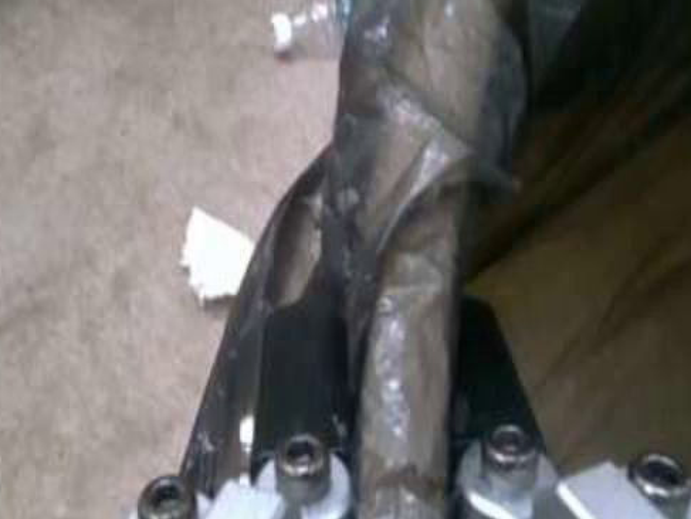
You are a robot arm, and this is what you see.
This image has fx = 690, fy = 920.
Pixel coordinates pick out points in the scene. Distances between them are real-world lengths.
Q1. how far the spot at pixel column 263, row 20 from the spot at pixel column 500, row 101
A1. 822 millimetres

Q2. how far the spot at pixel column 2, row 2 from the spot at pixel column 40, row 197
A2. 331 millimetres

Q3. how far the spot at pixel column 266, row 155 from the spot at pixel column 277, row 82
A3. 112 millimetres

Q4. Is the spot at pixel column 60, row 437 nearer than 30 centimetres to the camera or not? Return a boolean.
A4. false

